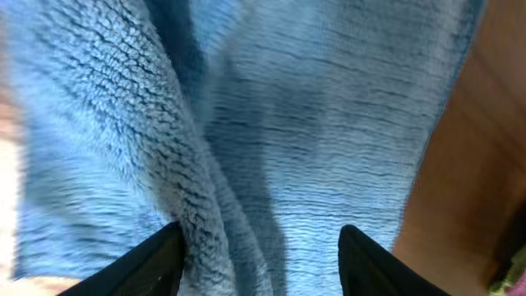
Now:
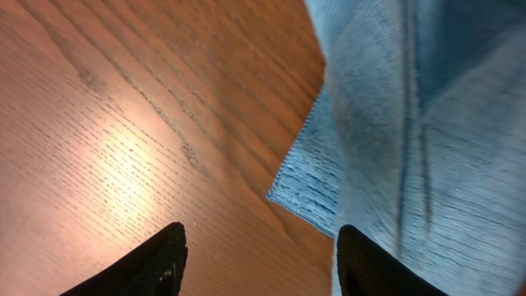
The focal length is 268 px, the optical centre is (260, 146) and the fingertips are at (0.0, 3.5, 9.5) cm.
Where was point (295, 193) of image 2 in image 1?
[64, 255]
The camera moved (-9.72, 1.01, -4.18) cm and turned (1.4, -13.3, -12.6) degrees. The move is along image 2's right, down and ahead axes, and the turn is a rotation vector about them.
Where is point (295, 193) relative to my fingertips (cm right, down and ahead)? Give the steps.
Same point in image 1: (64, 255)
Lens distortion: small
With the camera's turn undone = (64, 255) rotated by (-1.4, 13.3, 12.6) degrees = (129, 214)
Shift in x = 129 - 295 = -166 px
Pixels from centre = 129 - 260 = -131 px
Depth = (focal length * move right - pixels from centre * move ahead) / shift = (268 * (-9.72) - (-131) * (-4.18)) / (-166) = (-2604.96 - 547.58) / (-166) = -3152.54 / (-166) = 19.0 cm
Right of the camera = (x - centre x) * depth / focal length = (295 - 260) * 19.0 / 268 = 2.5 cm
Down from the camera = (y - centre y) * depth / focal length = (193 - 146) * 19.0 / 268 = 3.3 cm
Offset = (right, down, depth) - fingertips = (2.5, 3.3, 19.0) - (0.0, 3.5, 9.5) = (2.5, -0.2, 9.5) cm
Between the fingers? no
